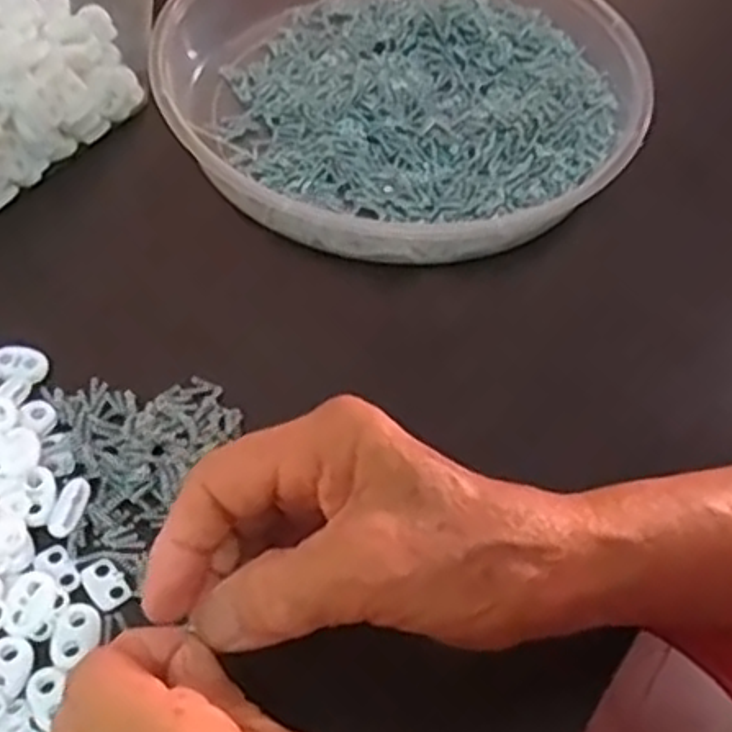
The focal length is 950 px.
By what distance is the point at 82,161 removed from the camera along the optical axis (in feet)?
1.508

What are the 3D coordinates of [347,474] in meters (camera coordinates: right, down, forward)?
(-0.005, 0.030, 0.257)

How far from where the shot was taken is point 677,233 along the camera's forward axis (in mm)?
424

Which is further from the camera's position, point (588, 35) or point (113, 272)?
point (588, 35)

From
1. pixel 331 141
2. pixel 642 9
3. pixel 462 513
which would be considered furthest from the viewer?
pixel 642 9

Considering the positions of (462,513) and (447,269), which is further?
(447,269)

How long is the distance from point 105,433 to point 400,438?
14.6cm

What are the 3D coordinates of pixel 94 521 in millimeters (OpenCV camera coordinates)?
(-97, 56, 335)

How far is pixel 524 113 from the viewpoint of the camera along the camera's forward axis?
0.466m

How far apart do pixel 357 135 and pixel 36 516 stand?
0.788 ft

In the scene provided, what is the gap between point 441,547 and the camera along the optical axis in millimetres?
243

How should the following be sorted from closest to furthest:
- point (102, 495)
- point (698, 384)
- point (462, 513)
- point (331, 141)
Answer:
point (462, 513) < point (102, 495) < point (698, 384) < point (331, 141)

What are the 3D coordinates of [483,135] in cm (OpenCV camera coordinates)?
(5.6, -11.0, 46.0)

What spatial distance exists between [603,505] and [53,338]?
0.233 metres

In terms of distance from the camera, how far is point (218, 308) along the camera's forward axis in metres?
0.414

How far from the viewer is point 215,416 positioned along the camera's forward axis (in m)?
0.364

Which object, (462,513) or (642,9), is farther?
(642,9)

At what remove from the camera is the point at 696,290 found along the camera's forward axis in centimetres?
42.0

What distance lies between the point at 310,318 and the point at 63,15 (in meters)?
0.208

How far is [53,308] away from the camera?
15.73 inches

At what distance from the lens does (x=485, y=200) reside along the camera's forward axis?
44.0 cm

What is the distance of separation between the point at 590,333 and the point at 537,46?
0.585 ft

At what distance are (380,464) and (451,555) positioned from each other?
31 mm
